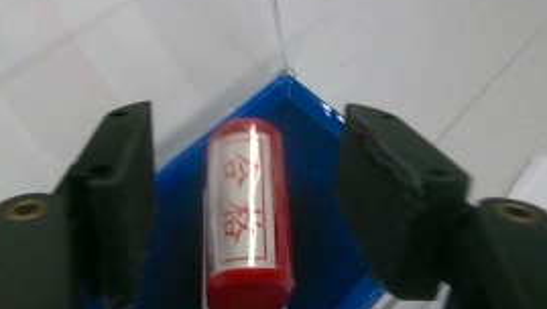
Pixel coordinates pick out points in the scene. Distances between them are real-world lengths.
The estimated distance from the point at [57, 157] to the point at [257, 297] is 110 mm.
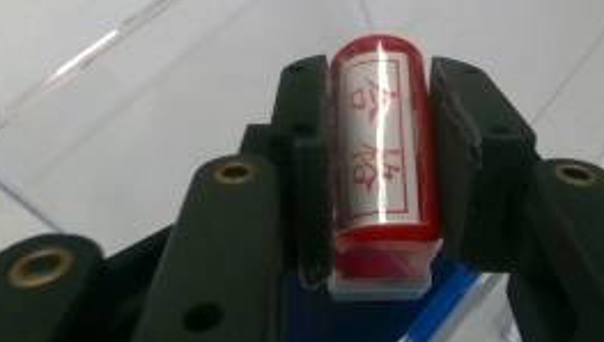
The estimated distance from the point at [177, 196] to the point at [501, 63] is 166 mm.
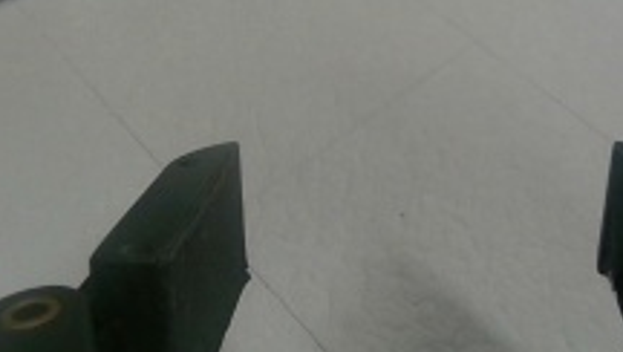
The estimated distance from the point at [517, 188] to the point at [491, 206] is 9 mm.
